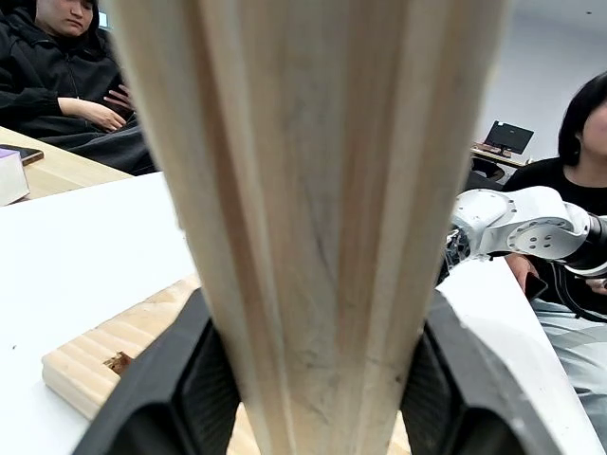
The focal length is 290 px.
depth of the spot at (496, 205)
Give it in inches. Format: JSON
Answer:
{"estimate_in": 11.7}
what is distance of the spot at (144, 337) to the camera
Give it in inches. Format: JSON
Answer:
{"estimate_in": 8.8}
The spot at (359, 336) and the spot at (171, 15): which is further from the camera? Format: JSON
Answer:
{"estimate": "spot at (359, 336)"}
How far apart are the spot at (144, 337) and the spot at (285, 355) in real space, point to point? Give it in inches. Format: JSON
Answer:
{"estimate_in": 8.2}
Need depth of the spot at (180, 269) from the camera. Give it in inches. Format: JSON
Answer:
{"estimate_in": 13.2}
